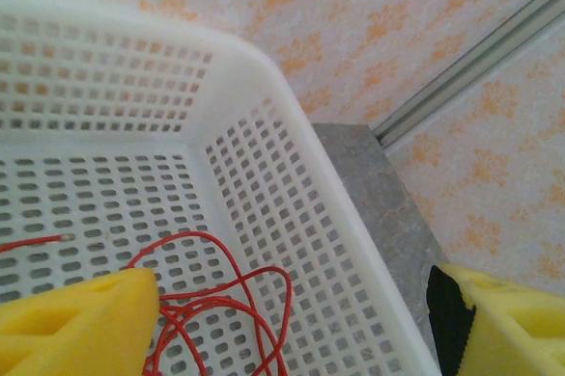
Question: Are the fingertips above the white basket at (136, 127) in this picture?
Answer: no

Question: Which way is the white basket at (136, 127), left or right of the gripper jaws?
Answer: left

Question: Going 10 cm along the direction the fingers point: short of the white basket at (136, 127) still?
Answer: yes

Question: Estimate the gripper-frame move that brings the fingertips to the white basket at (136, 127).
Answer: 12.1 cm to the left / 4.5 cm down / 20.4 cm forward

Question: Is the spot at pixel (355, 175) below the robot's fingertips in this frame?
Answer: no

